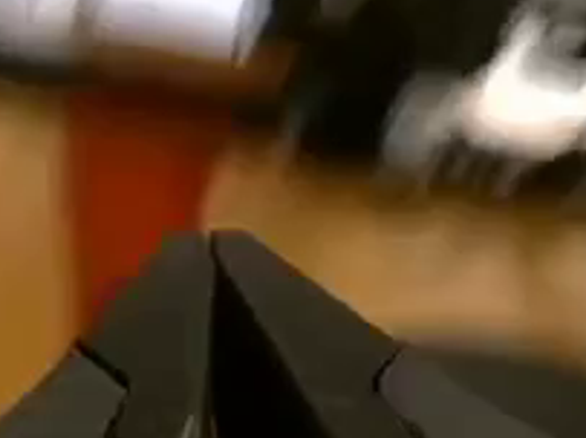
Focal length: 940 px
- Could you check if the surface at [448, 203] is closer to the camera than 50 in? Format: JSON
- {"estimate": true}
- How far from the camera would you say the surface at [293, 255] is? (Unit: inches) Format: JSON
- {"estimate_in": 26.2}
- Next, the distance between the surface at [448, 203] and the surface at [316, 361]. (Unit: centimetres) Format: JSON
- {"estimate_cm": 68.1}
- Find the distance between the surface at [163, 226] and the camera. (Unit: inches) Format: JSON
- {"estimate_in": 26.1}
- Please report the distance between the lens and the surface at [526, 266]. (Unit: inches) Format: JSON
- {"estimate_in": 27.6}
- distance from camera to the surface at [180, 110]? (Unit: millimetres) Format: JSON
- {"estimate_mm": 779}
